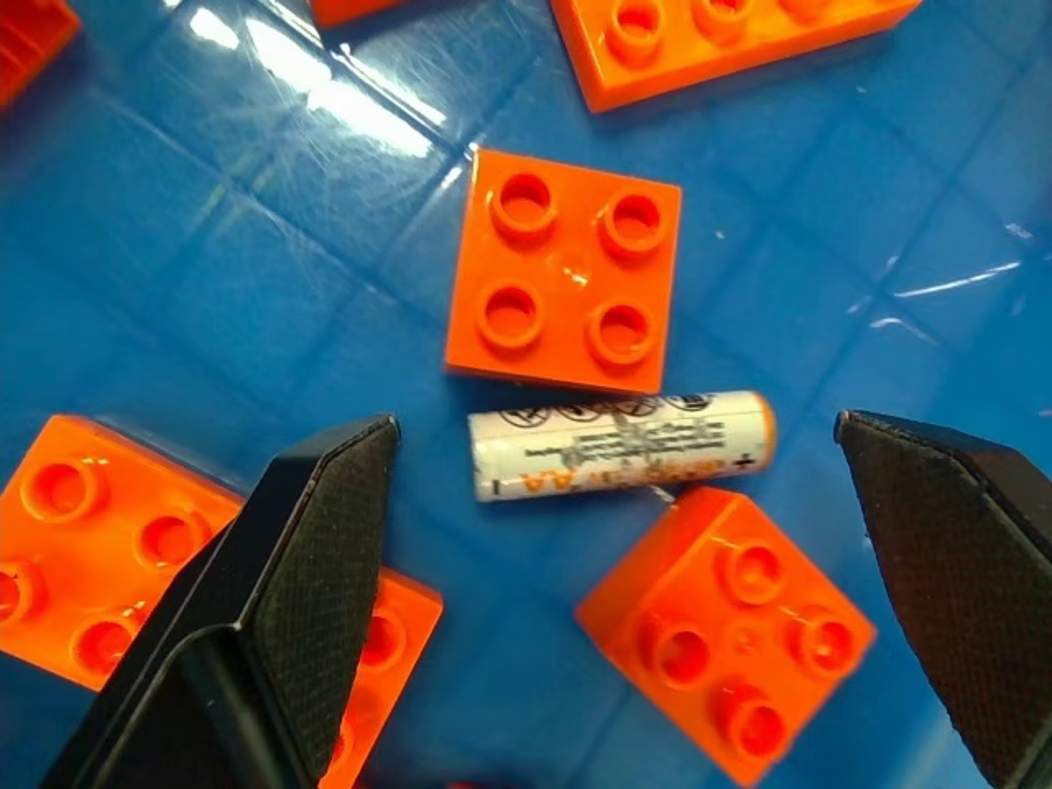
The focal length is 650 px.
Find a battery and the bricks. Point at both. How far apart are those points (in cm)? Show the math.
Battery: pixel (620, 444), depth: about 10.2 cm
Bricks: pixel (566, 273), depth: about 9.7 cm
Gap across the image: about 2.7 cm
Depth gap = 10.2 - 9.7 = 0.5 cm
Straight-line distance = sqrt(gap across the image^2 + depth gap^2) = sqrt(2.7^2 + 0.5^2) = 2.7 cm
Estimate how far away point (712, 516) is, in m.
0.101
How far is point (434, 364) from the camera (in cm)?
11.1
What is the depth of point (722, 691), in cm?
9.6
